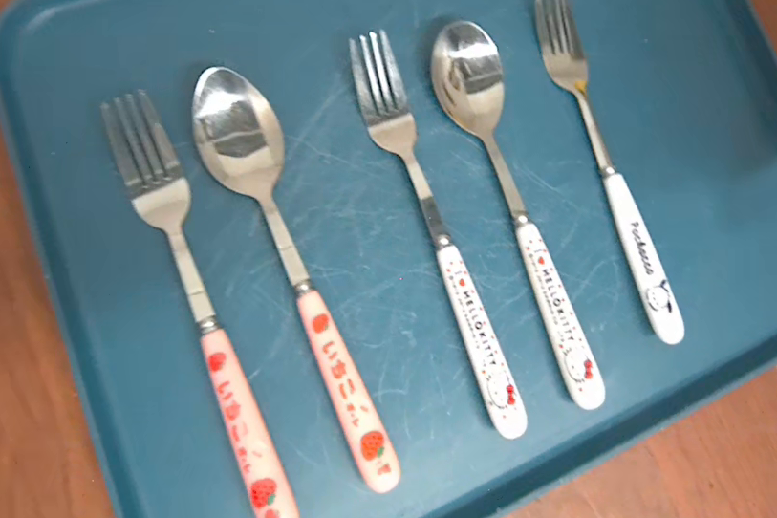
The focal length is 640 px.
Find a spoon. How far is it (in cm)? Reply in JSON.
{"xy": [235, 118], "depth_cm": 27.4}
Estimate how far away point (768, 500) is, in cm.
31.2
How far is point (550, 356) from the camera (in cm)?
30.1
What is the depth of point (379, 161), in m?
0.30
